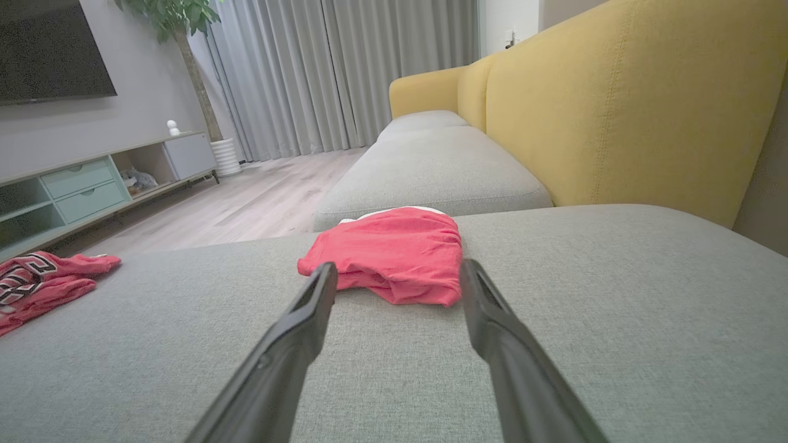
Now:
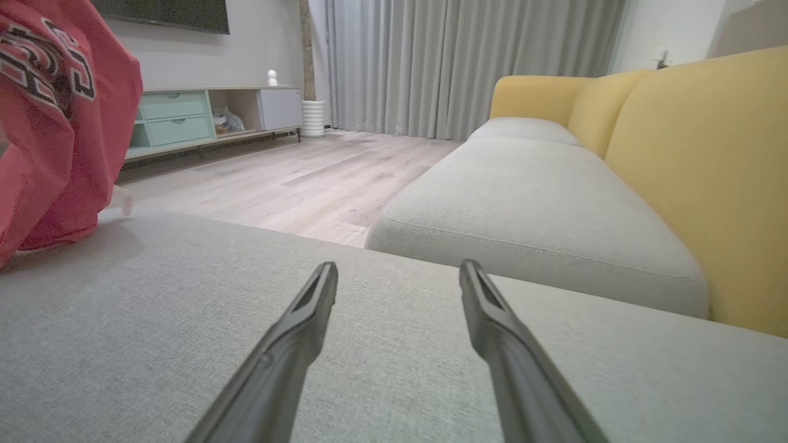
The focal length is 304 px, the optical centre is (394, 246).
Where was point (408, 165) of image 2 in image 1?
[332, 177]
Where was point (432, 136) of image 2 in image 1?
[347, 147]
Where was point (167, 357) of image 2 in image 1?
[204, 304]
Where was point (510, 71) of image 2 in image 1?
[398, 74]
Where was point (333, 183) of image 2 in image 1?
[266, 211]
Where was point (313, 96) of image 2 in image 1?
[219, 136]
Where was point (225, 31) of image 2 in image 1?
[112, 92]
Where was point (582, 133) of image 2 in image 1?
[467, 114]
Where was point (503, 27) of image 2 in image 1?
[382, 37]
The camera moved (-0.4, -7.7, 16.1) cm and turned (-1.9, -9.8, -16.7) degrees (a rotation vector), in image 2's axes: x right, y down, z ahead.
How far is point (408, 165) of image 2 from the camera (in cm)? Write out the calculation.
Same point in image 1: (332, 177)
Lens distortion: small
With the camera's turn undone = (332, 177) rotated by (1.9, 9.8, 16.7) degrees = (407, 160)
Disparity in y = 160 - 165 = -5 px, too small to triangulate
Depth ~ 232.2 cm
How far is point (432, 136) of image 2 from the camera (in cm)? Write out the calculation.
Same point in image 1: (347, 147)
Lens distortion: small
With the camera's turn undone = (347, 147) rotated by (1.9, 9.8, 16.7) degrees = (430, 134)
Disparity in x = 430 - 432 = -2 px, too small to triangulate
Depth ~ 355.2 cm
